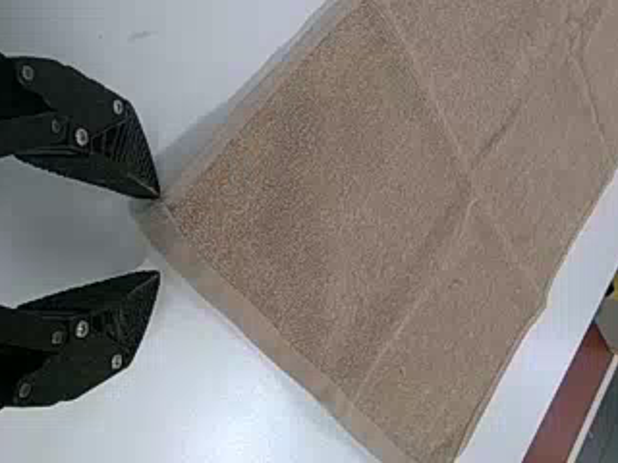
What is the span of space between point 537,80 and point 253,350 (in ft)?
1.084

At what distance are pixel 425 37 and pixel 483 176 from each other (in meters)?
0.119

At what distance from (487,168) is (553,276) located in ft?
0.518

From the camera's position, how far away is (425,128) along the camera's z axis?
0.297 meters

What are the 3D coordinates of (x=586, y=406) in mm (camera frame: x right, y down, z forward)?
(1645, 1039, 2491)

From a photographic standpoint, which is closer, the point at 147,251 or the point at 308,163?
the point at 147,251

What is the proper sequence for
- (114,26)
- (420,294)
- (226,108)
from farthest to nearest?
(420,294) > (226,108) > (114,26)

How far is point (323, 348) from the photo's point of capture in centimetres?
26.9

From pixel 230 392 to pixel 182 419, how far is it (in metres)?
0.029

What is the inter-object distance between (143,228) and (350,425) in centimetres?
19.3

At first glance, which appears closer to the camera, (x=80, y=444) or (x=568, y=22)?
(x=80, y=444)

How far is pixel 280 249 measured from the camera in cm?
24.4

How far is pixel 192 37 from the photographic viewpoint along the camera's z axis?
0.667 feet

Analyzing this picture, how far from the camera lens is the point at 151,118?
19.8 centimetres

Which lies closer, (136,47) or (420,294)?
(136,47)

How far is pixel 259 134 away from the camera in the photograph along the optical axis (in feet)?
0.751

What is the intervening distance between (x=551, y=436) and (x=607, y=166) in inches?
94.10

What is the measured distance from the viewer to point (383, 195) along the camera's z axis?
0.925ft

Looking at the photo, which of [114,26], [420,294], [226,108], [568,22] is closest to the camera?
[114,26]

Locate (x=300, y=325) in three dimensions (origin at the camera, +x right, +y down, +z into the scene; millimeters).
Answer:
(-5, 57, 257)

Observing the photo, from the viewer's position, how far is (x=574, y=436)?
8.042 ft

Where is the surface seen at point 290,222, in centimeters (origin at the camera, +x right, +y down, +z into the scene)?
(-1.1, -0.5, 24.6)

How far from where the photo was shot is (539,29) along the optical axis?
0.358m
